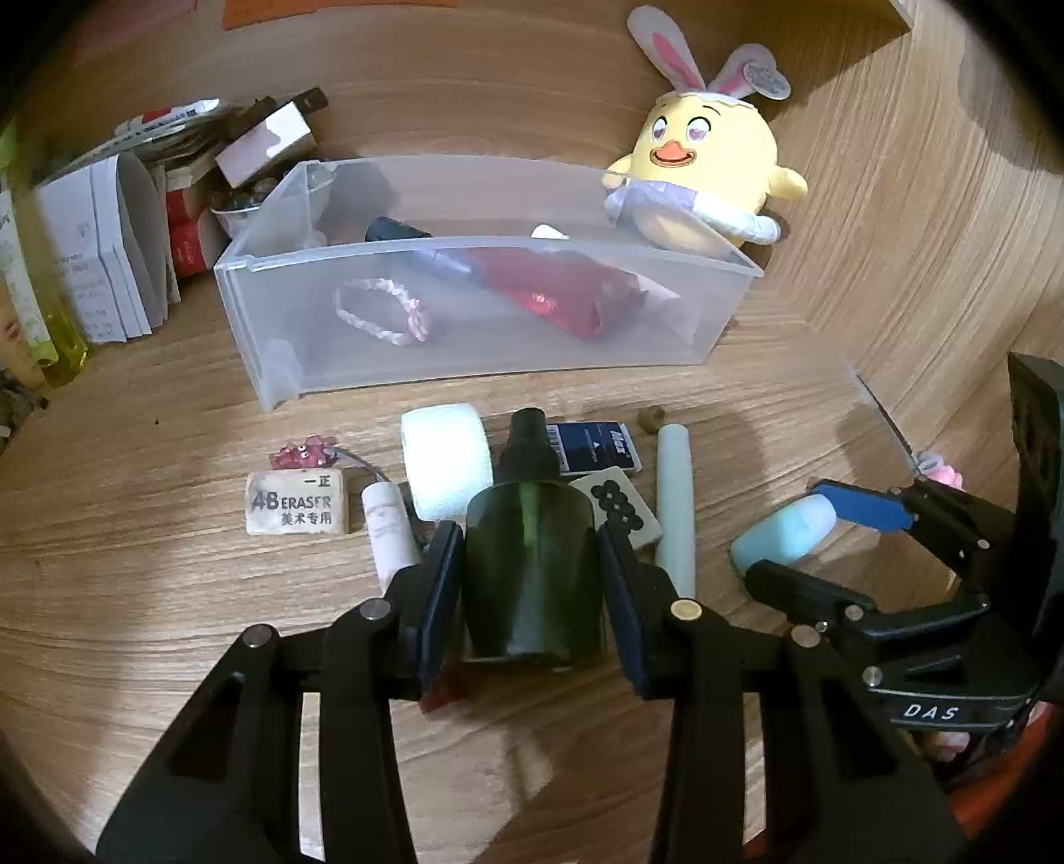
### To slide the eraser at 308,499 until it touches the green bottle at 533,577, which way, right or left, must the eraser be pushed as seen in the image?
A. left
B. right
B. right

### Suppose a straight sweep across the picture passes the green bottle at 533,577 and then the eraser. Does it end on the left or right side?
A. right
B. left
B. left

